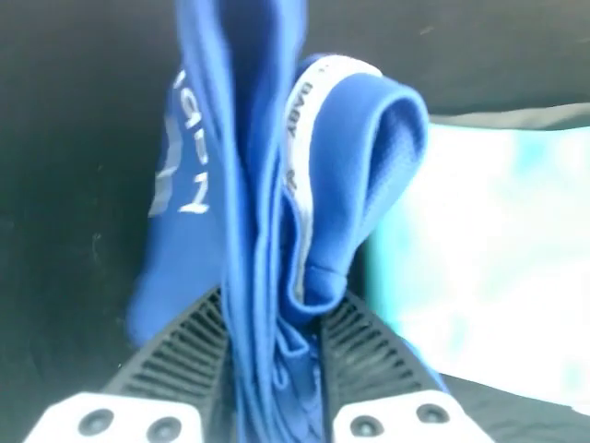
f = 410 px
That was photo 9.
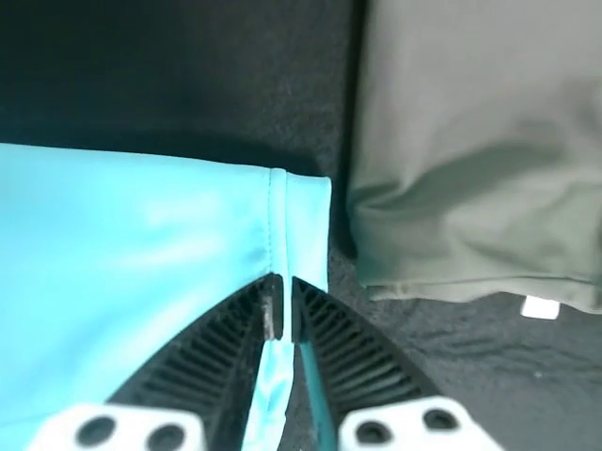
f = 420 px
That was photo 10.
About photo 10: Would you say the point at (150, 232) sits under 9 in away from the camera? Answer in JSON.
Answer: {"estimate": true}
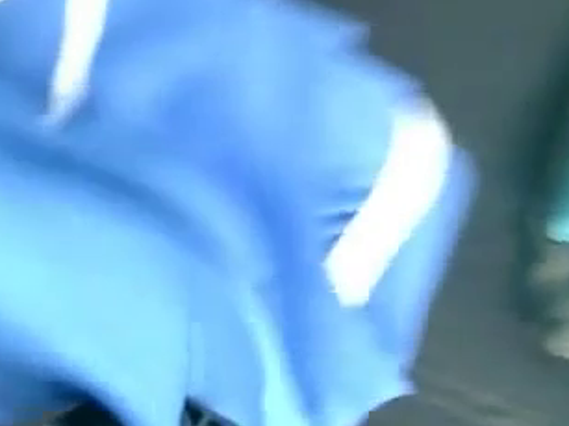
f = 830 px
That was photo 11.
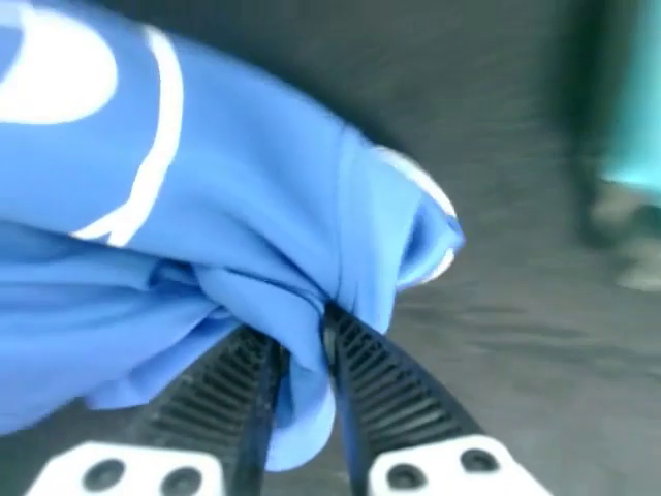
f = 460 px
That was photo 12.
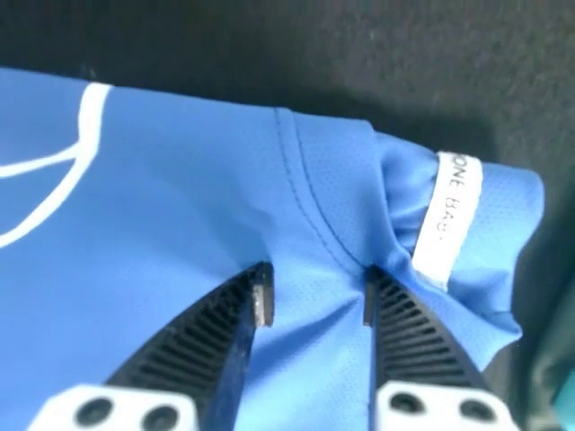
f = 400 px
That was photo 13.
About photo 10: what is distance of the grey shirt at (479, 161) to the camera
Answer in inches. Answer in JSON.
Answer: {"estimate_in": 7.1}
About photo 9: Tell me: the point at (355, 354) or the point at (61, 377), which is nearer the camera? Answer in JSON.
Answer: {"estimate": "point at (355, 354)"}
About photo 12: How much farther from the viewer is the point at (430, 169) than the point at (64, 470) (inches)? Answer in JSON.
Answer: {"estimate_in": 3.2}
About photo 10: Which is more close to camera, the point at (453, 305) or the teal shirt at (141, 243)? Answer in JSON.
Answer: {"estimate": "teal shirt at (141, 243)"}
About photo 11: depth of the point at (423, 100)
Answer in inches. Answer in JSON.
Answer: {"estimate_in": 10.8}
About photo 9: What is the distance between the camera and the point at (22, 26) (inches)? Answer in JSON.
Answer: {"estimate_in": 9.9}
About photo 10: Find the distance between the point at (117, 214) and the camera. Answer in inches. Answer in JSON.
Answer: {"estimate_in": 6.5}
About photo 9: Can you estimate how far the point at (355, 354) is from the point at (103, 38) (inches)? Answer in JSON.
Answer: {"estimate_in": 9.8}
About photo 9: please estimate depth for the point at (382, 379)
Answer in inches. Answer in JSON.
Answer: {"estimate_in": 3.5}
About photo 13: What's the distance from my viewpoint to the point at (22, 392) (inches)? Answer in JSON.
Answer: {"estimate_in": 5.3}
